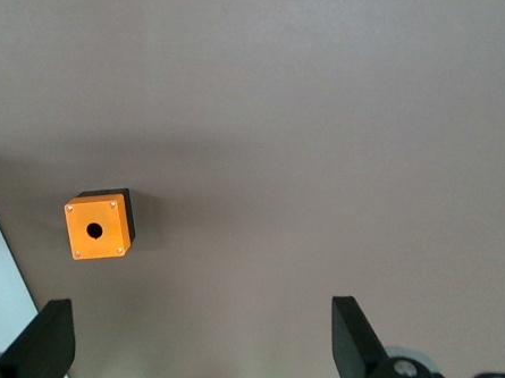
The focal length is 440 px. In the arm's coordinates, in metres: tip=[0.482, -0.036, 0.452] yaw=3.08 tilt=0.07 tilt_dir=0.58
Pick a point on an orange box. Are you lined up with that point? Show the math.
Orange box: at (99, 216)
Spot straight below the gripper: (240, 134)
Error right in the image ≈ -0.186 m
Error up in the image ≈ -0.101 m
Image right, in the arm's axes = (cos(yaw), sin(yaw)) = (cos(3.08), sin(3.08)) = (-0.998, 0.062)
Image up, in the arm's axes = (-sin(yaw), cos(yaw)) = (-0.062, -0.998)
Move = error right × image right + error up × image up = -0.186 × (-0.998, 0.062) + (-0.101) × (-0.062, -0.998) = (0.192, 0.089) m
New position = tip + move = (0.482, -0.036) + (0.192, 0.089) = (0.674, 0.053) m
Length of the move = √(0.192² + 0.089²) = 0.212 m
Lined up (within 0.02 m)? 0.212 ≥ 0.02, so no
